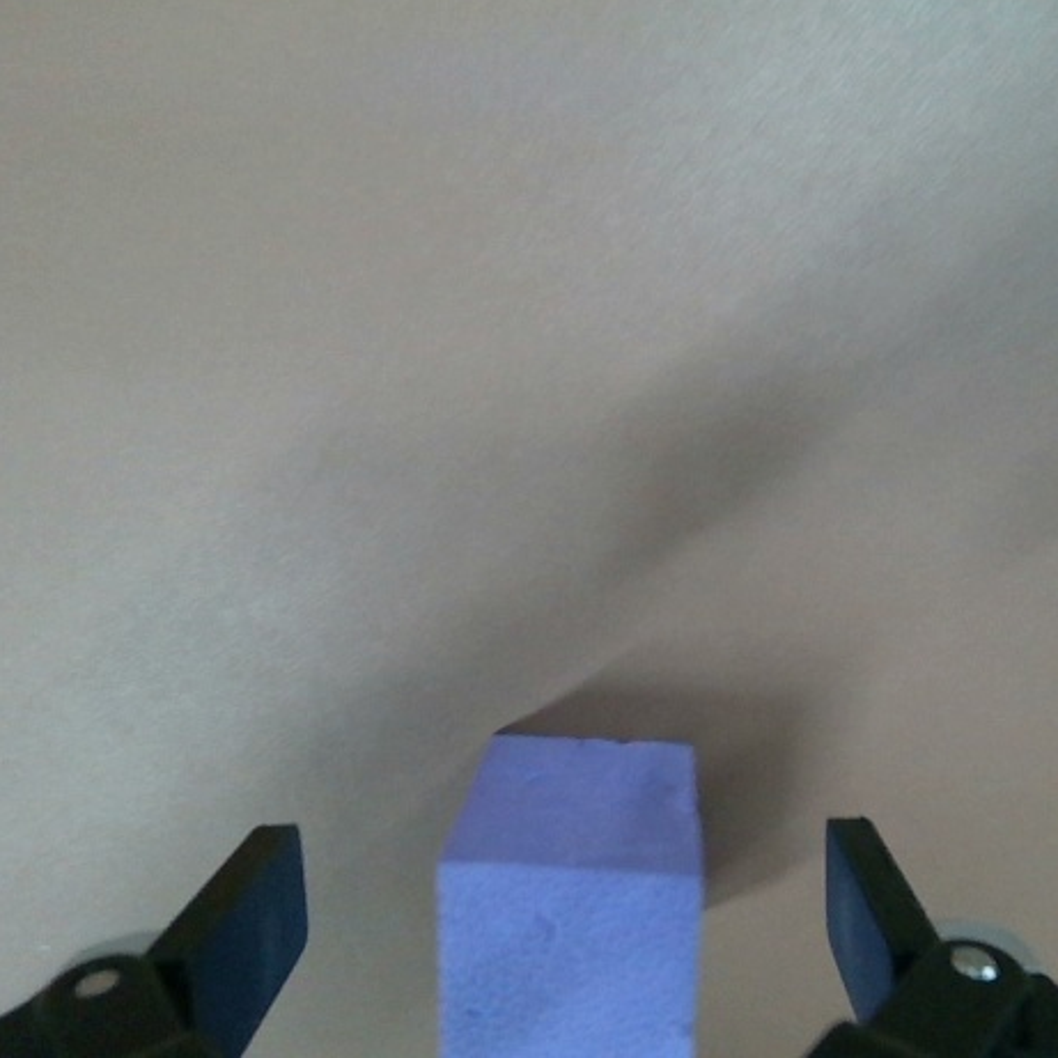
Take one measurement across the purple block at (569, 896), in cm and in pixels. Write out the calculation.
Physical size ≈ 5.9 cm
Edges: (439, 896), (703, 896)
Size in the image = 703 - 439 = 264 px
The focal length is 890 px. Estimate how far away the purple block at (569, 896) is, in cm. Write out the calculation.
Depth = focal length × physical size / size in the image = 890 × 5.9 / 264 = 19.9 cm
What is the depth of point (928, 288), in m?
0.22
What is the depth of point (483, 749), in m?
0.25
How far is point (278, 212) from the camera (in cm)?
22.5
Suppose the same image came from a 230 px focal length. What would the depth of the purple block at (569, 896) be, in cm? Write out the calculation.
Depth = focal length × physical size / size in the image = 230 × 5.9 / 264 = 5.1 cm
